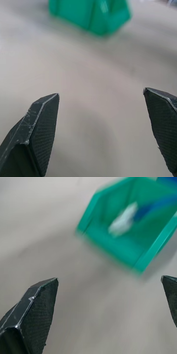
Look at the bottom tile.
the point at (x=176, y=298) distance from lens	8.0 cm
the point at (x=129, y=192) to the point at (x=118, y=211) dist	4.1 cm
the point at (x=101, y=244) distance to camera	22.4 cm
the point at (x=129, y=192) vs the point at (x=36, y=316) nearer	The point at (x=36, y=316)
